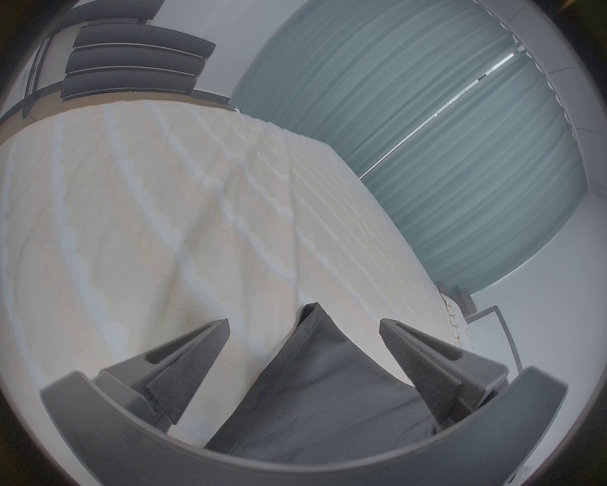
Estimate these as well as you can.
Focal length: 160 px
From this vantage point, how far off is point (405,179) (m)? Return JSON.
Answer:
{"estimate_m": 1.114}
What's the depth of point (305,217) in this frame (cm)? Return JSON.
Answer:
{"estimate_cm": 26.7}
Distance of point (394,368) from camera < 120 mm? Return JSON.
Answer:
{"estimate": false}
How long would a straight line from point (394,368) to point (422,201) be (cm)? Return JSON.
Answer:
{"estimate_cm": 135.0}
